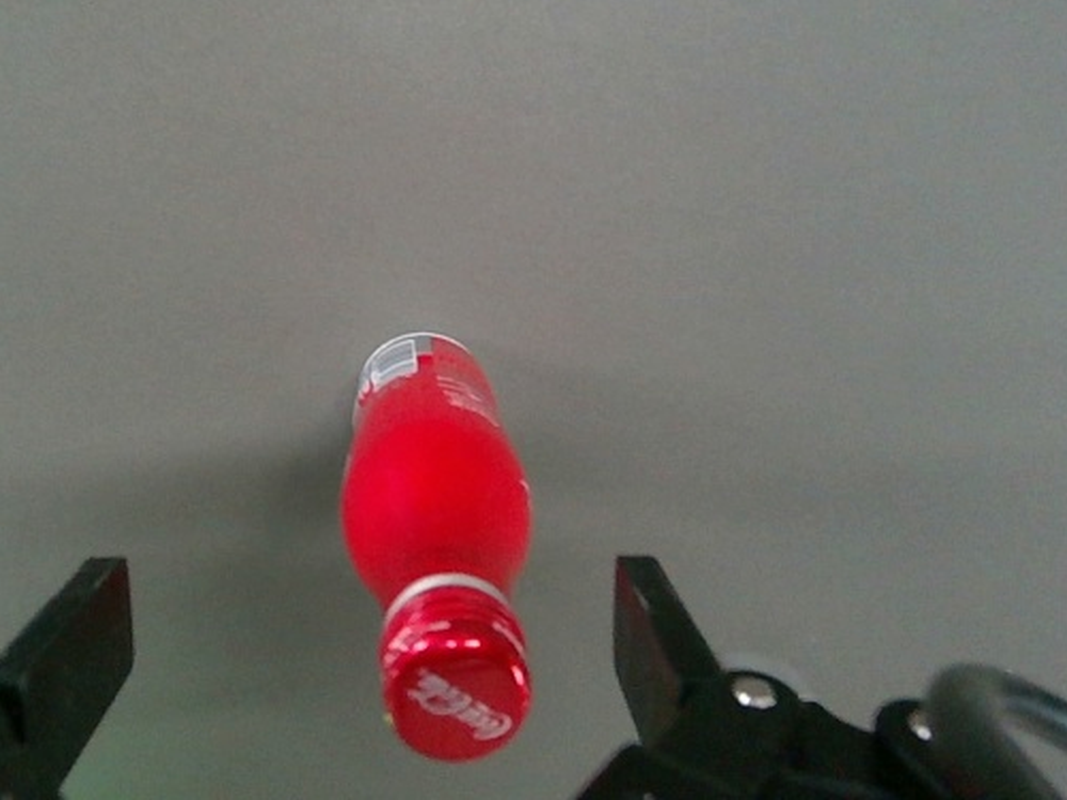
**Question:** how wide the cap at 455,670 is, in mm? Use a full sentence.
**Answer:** In reality, the cap at 455,670 is 24 millimeters wide.

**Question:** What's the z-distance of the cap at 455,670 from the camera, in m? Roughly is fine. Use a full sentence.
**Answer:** The range from the camera to the cap at 455,670 is 0.14 meters.

